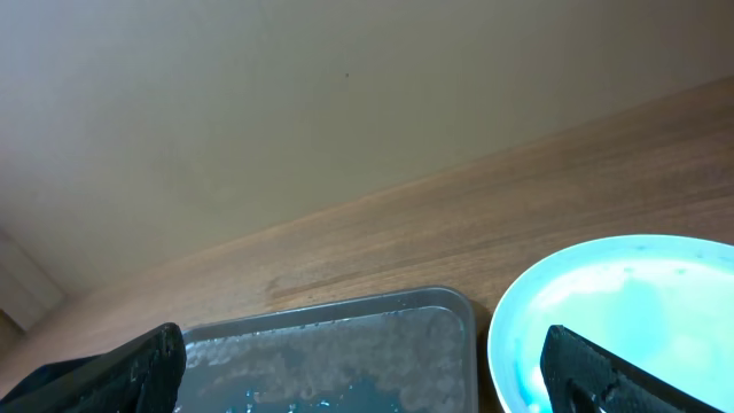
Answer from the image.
> Determine the axial distance between the fingertips and the plate at (619, 310). Use centimetres. Number only.
13.9
> How much left-right adjustment before the fingers are lined up with the plate at (619, 310) in centimetres? Number only. Use signs: + is left.
-18.3
